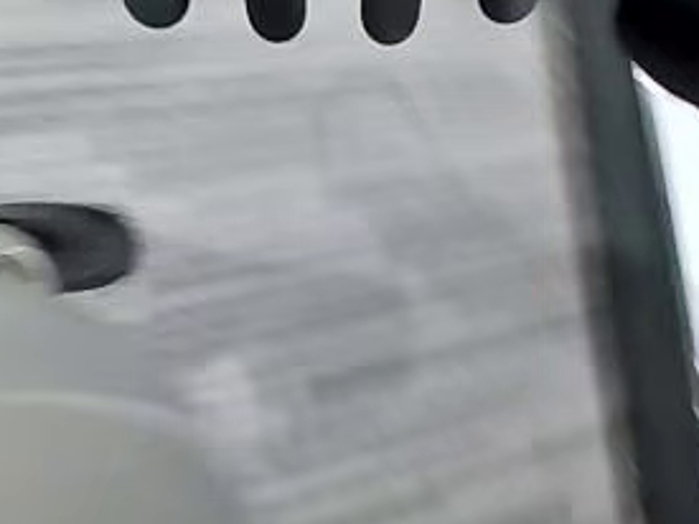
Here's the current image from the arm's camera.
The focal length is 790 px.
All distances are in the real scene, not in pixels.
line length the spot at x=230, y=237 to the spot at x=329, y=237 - 8.9 centimeters
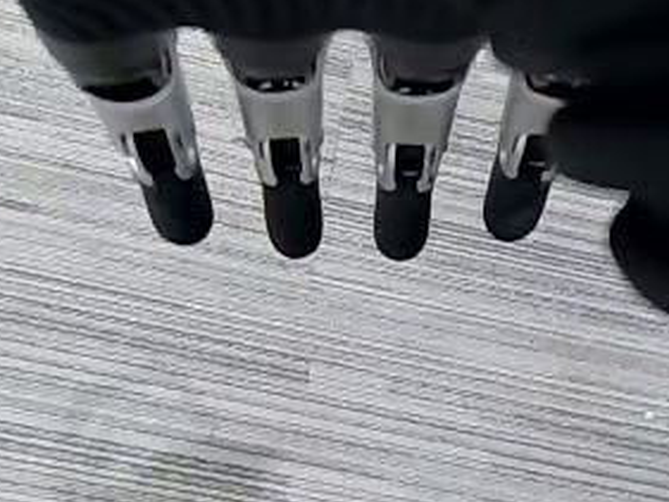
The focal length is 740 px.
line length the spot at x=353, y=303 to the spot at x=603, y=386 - 26.2 centimeters
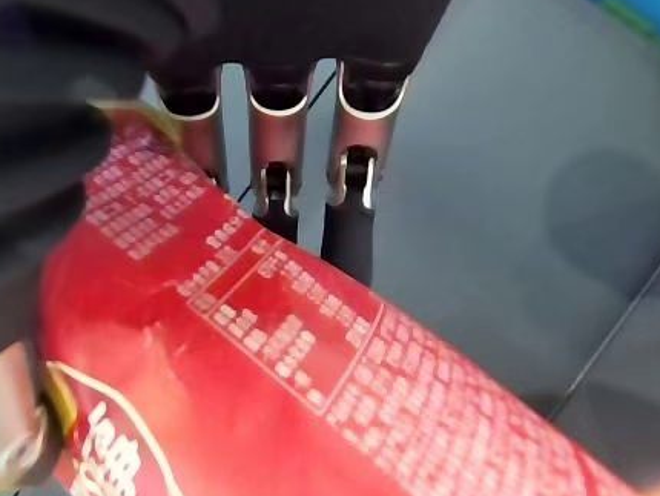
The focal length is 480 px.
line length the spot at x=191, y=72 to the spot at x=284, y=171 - 4.4 centimeters
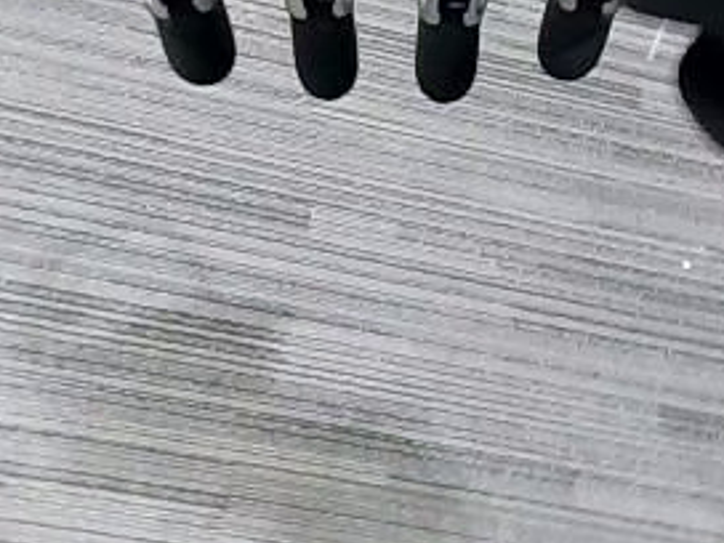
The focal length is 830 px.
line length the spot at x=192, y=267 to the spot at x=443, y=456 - 24.6 centimeters
